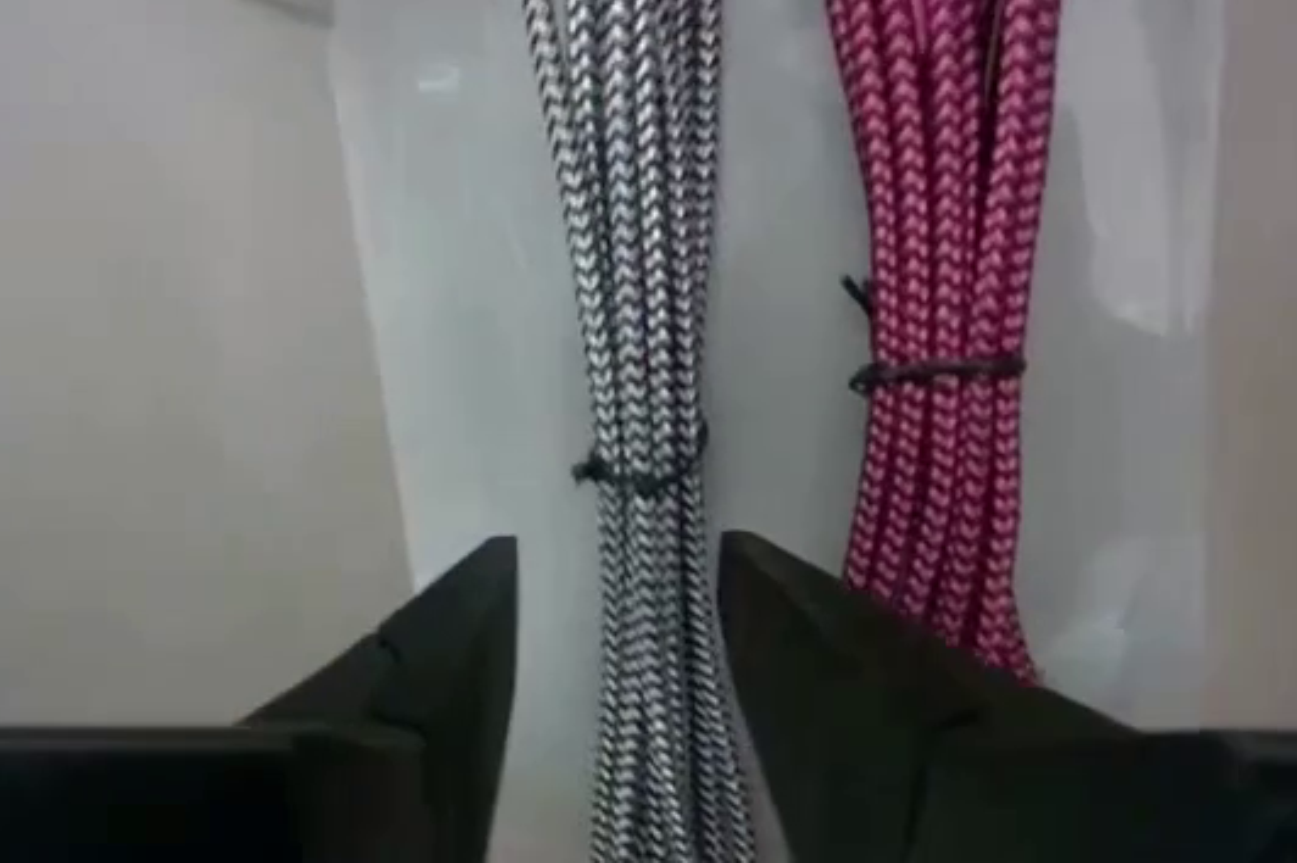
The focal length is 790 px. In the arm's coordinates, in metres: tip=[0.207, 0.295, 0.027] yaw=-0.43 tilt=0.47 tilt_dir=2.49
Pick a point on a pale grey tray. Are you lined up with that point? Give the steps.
Pale grey tray: pixel (123, 303)
Where the gripper would land: (638, 537)
Offset right in the picture ~ -0.059 m
Offset up in the picture ~ 0.035 m
Picture right, in the arm's axes = (cos(yaw), sin(yaw)) = (cos(-0.43), sin(-0.43)) = (0.909, -0.417)
Picture up, in the arm's axes = (-sin(yaw), cos(yaw)) = (0.417, 0.909)
Move = offset right * picture right + offset up * picture up = -0.059 * (0.909, -0.417) + 0.035 * (0.417, 0.909) = (-0.039, 0.056) m
Target = tip + move = (0.207, 0.295) + (-0.039, 0.056) = (0.168, 0.351) m
Distance to move = sqrt((-0.039)**2 + 0.056**2) = 0.068 m
Lined up (within 0.02 m)? 0.068 >= 0.02, so no
